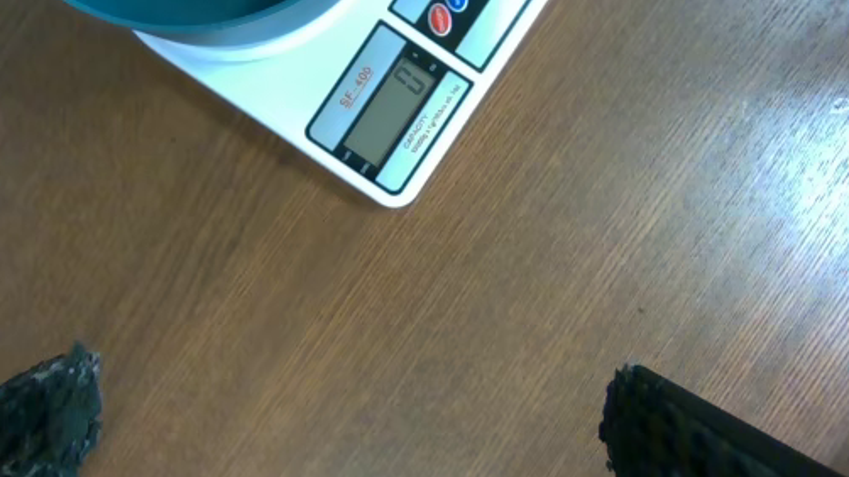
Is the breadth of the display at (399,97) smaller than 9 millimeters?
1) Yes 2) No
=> 2
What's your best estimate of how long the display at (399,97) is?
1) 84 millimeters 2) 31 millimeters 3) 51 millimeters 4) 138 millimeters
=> 3
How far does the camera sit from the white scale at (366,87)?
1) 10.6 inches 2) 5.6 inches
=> 1
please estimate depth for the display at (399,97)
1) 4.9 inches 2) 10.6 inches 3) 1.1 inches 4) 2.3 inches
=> 2
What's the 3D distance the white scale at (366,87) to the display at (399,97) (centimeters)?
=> 1.7 centimeters
